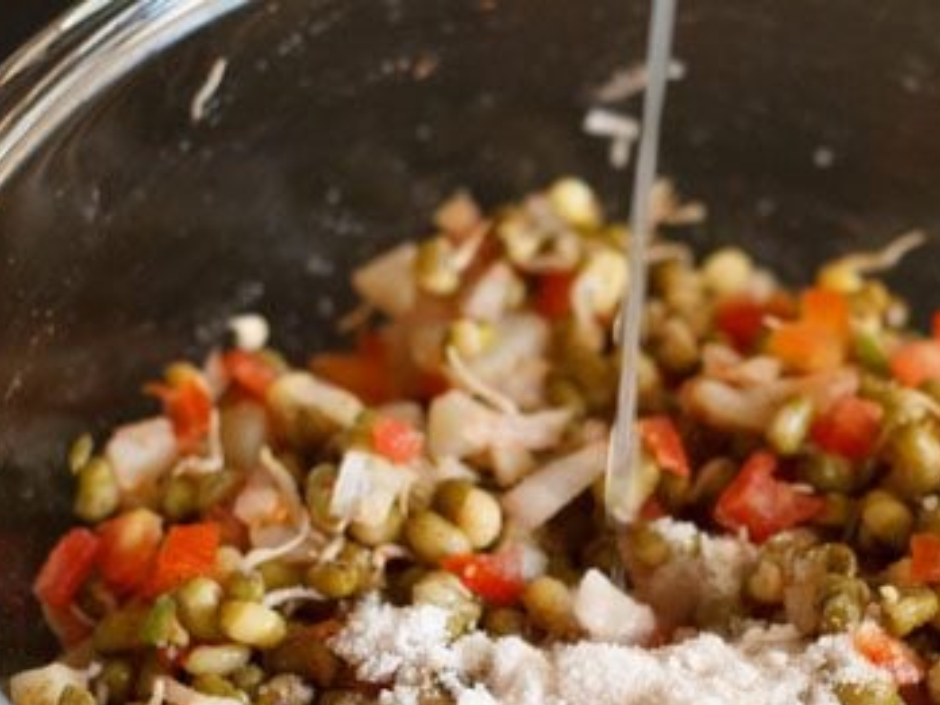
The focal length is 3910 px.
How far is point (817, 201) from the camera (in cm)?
53.3
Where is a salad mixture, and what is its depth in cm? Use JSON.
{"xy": [736, 644], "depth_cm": 45.4}
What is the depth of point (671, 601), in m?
0.47
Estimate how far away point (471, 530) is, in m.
0.47
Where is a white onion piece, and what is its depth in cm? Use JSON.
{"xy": [492, 433], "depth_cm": 48.4}
